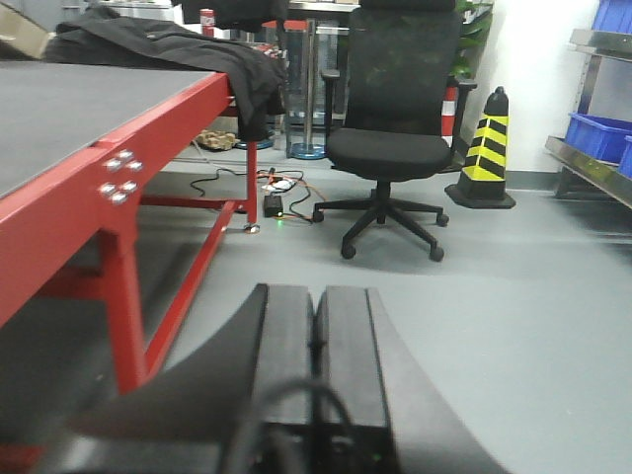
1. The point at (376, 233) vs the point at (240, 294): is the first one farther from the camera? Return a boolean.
True
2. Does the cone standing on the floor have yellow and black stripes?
Yes, it does.
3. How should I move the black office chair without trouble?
Roll it slowly by its backrest and keep its wheels clear of the cables on the floor.
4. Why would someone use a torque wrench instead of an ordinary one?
A torque wrench lets you tighten a bolt to a set torque so it is neither too loose nor too tight.
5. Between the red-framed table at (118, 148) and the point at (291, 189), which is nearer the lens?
The red-framed table at (118, 148).
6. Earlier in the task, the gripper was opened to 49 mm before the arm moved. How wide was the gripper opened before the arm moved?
The gripper was opened to 49 mm.
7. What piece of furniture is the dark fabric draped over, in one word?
Table
